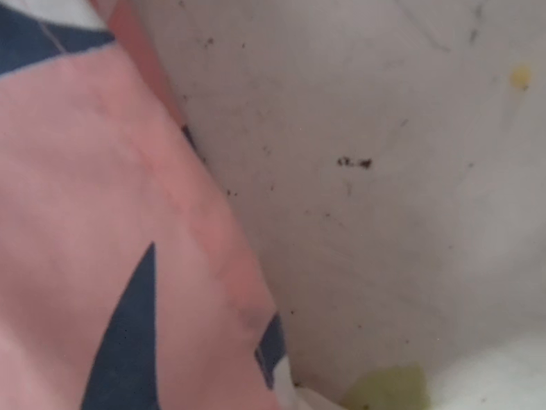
Judging by eye, point column 323, row 59 is 12cm from the camera.
From where the picture was taken, point column 530, row 347 is about 11cm away.
The distance between the lens and point column 10, row 94 is 9cm.
Measured from the camera, point column 275, row 262 is 13cm away.
The depth of point column 280, row 94 is 12cm.
Going straight from point column 530, row 347 to point column 280, row 94 covers 9cm.
From the lens, point column 330, row 26 is about 11cm away.
